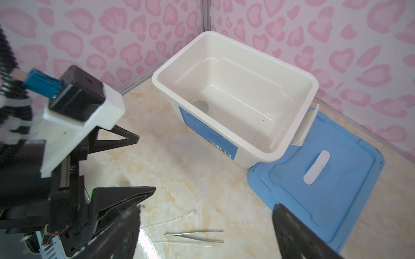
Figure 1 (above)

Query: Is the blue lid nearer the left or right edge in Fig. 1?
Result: right
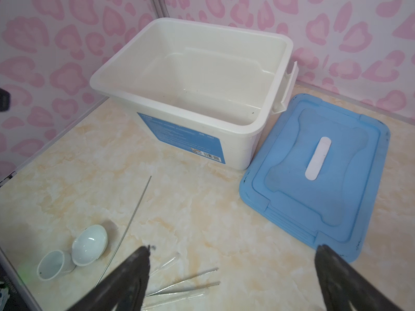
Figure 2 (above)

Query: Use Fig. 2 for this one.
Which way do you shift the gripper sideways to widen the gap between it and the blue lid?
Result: left
